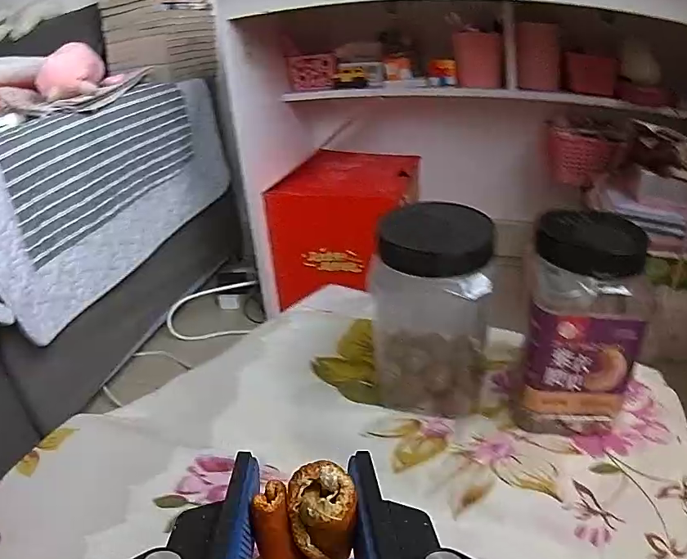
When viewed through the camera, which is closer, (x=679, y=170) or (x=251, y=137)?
(x=679, y=170)

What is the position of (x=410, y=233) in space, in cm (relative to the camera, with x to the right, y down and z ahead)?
(5.0, -3.5, 37.6)

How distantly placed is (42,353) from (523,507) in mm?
727

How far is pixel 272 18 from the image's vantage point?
3.093ft

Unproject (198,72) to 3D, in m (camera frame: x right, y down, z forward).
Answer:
(-0.334, -0.504, 1.100)

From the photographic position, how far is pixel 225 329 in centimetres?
107.4

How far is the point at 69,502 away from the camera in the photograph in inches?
13.76

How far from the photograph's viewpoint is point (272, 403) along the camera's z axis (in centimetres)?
45.8

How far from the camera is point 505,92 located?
95.6 centimetres

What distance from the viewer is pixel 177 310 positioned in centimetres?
113.7

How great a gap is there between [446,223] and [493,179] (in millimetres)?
904

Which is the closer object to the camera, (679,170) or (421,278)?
(421,278)

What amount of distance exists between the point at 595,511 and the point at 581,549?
3.4 centimetres

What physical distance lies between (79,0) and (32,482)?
52.14 inches

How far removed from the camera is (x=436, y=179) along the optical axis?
1254 millimetres

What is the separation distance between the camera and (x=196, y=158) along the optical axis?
108.7cm

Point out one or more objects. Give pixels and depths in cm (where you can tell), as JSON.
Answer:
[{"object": "clear nut jar", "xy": [433, 317]}, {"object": "purple-labelled jar", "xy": [587, 322], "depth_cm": 33.6}]

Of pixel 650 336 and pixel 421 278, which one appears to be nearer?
pixel 421 278
